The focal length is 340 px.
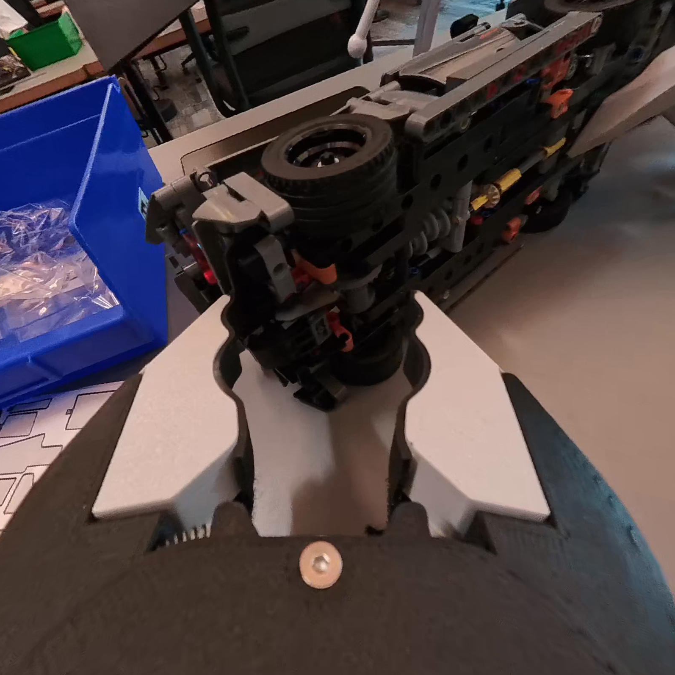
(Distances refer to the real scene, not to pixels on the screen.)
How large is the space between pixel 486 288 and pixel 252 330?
0.513 ft

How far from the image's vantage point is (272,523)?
163 millimetres

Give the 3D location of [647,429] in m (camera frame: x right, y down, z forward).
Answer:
(0.137, 0.041, 0.160)

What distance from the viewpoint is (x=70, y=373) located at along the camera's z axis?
8.74 inches

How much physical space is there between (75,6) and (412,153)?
215 millimetres

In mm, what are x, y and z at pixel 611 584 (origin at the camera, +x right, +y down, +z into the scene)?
(40, 36, 54)

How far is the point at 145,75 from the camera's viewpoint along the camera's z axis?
3.120m

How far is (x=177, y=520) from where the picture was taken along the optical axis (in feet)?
0.204

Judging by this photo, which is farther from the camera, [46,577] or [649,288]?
[649,288]

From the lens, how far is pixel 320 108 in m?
0.428

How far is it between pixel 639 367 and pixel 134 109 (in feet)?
7.290

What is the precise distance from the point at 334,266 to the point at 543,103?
131 millimetres

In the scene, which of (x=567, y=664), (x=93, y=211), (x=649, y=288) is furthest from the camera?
(x=649, y=288)

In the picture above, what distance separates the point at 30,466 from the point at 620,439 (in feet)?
1.041

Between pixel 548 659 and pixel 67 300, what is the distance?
13.38 inches

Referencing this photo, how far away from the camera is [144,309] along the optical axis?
21.0 centimetres

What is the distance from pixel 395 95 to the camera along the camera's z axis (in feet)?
0.414

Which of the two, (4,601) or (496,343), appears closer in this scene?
(4,601)

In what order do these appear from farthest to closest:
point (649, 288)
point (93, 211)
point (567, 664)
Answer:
point (649, 288) → point (93, 211) → point (567, 664)

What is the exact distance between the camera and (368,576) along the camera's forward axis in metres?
0.049

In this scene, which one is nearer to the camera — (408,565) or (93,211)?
(408,565)

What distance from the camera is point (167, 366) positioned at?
0.090 metres

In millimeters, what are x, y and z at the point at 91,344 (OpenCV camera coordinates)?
(-145, 4, 193)
